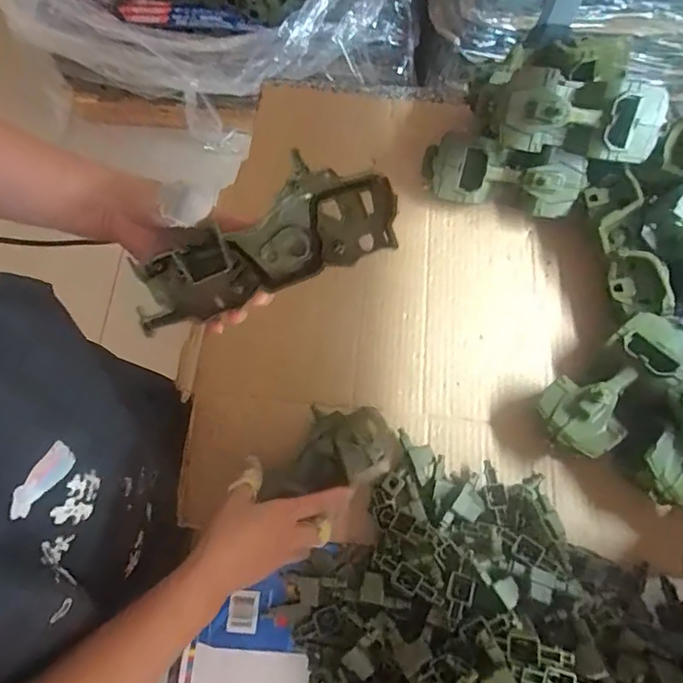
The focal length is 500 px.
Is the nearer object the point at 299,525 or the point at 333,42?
the point at 299,525

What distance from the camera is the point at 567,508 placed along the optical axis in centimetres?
50.2

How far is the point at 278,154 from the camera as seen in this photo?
29.68 inches

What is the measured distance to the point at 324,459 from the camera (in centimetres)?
49.3

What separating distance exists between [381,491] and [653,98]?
0.483 meters

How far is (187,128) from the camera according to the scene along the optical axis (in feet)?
5.219

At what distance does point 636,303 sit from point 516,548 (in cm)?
29.3

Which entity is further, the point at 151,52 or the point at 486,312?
the point at 151,52

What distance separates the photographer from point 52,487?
278 mm

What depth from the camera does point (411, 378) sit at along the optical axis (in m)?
0.556

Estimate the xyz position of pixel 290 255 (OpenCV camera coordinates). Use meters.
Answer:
(-0.034, -0.058, 0.341)

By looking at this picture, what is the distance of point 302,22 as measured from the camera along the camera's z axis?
1209 mm

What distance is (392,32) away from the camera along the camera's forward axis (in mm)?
1231

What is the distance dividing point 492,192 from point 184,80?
3.474 ft

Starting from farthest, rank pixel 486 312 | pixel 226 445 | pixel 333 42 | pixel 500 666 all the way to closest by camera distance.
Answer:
pixel 333 42 → pixel 486 312 → pixel 226 445 → pixel 500 666

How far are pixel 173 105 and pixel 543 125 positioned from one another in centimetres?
133.8

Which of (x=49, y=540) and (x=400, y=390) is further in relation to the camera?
(x=400, y=390)

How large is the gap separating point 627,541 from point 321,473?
1.015 ft

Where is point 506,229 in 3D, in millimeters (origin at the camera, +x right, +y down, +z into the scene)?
(206, -140, 629)

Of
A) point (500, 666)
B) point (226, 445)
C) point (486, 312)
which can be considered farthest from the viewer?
point (486, 312)

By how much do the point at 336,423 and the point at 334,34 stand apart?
1.127 m

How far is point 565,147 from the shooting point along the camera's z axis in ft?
1.925

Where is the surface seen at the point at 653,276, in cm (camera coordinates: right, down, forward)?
(32.6, -6.8, 52.7)
